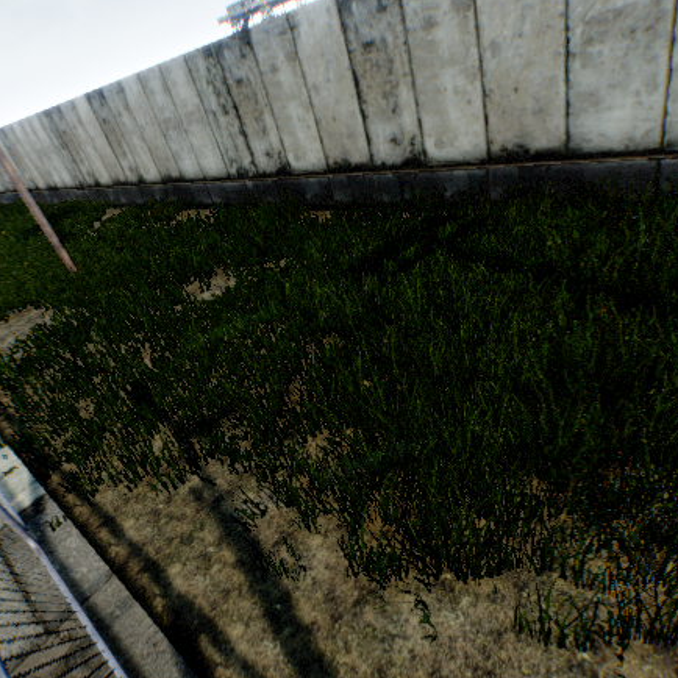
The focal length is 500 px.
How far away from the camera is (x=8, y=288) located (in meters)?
12.7

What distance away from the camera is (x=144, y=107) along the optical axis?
564 inches

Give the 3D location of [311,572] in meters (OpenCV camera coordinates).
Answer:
(-0.25, 2.03, 4.16)

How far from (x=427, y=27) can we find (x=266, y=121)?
4460 millimetres

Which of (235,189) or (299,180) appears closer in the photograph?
(299,180)

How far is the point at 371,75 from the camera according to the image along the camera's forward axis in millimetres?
9335

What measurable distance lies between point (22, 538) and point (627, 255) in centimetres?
720

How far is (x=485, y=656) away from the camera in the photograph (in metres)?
3.33

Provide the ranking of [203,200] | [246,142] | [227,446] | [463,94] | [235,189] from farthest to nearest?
1. [203,200]
2. [235,189]
3. [246,142]
4. [463,94]
5. [227,446]

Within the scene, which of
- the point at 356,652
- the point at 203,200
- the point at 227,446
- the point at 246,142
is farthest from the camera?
the point at 203,200

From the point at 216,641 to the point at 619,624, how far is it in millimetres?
2912

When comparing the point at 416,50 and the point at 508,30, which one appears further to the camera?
the point at 416,50

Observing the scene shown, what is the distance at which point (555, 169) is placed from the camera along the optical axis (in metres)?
8.19

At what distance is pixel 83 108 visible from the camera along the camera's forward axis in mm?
16636

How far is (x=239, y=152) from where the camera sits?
12781mm

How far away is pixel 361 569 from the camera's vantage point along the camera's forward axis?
408 cm

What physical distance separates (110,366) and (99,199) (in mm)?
14666

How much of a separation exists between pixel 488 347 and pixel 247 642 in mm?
3684

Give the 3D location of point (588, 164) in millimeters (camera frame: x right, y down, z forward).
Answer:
(3573, -2488, 7867)

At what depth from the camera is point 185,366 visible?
7.20 metres

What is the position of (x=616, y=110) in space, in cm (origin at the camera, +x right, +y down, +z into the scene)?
(365, -301, 732)

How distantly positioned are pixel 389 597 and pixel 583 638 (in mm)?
1336

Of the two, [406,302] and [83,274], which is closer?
[406,302]
